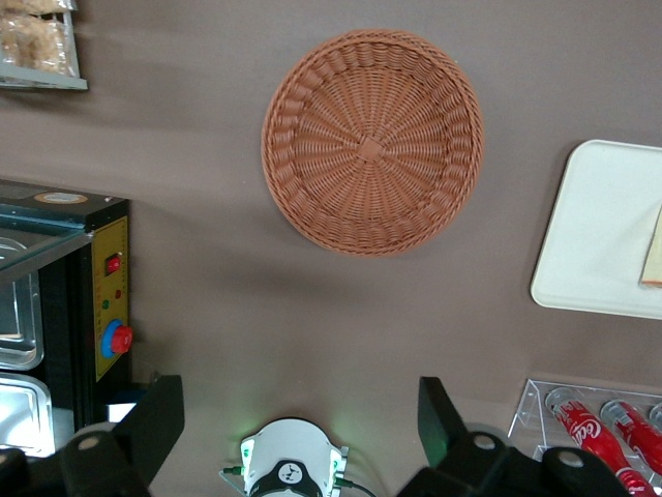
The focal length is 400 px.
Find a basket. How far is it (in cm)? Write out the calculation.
Position in the image: (373, 128)
Endpoints: (372, 30), (372, 256)
Size in the image = 256 − 30 = 226 px
Real size ≈ 29.0 cm
Distance from the camera = focal length × real size ÷ size in the image = 400 × 29.0 ÷ 226 = 51.3 cm
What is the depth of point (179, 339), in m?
0.684
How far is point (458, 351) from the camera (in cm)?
69.1
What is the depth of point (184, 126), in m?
0.575
